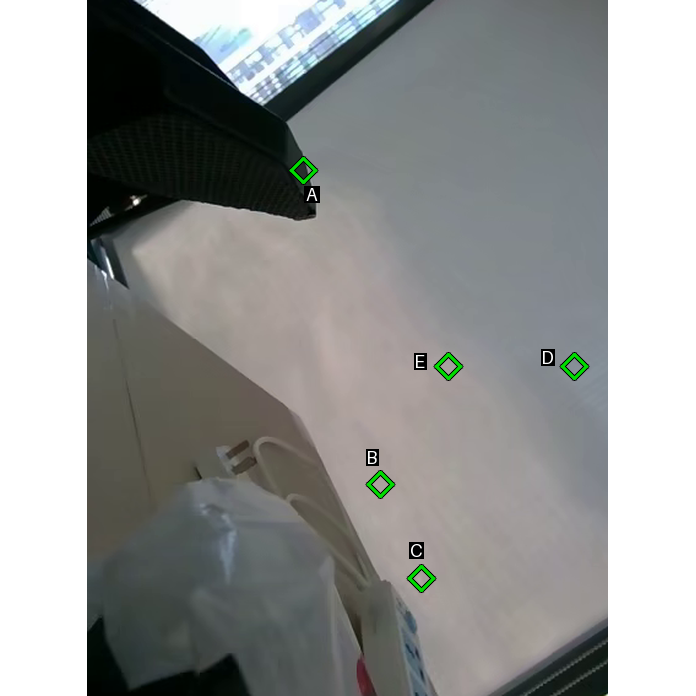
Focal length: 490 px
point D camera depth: 757 millimetres
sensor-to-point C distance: 742 millimetres
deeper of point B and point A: Point B
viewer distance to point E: 825 millimetres
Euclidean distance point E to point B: 227 millimetres
